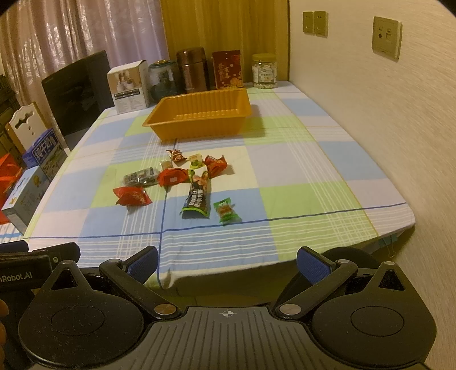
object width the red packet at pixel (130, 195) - 34 millimeters
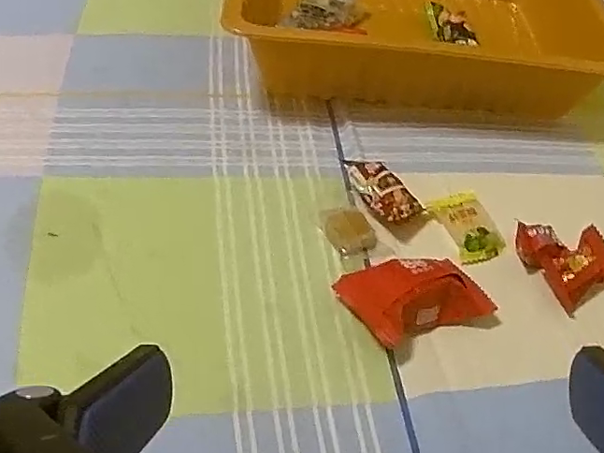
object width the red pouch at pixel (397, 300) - 35 millimeters
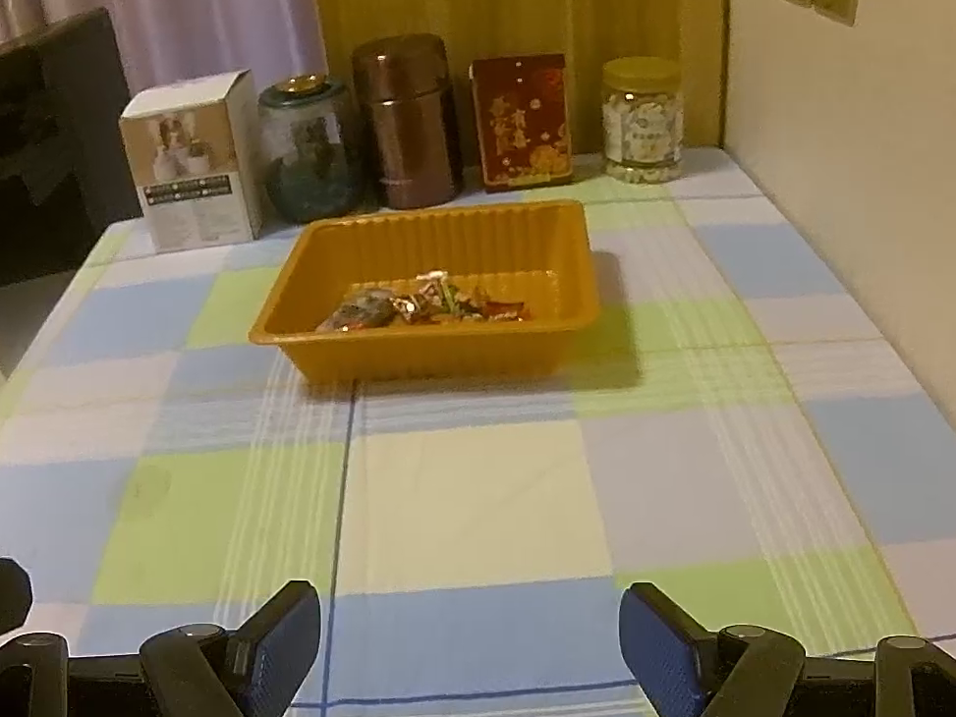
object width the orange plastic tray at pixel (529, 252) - 270 millimeters
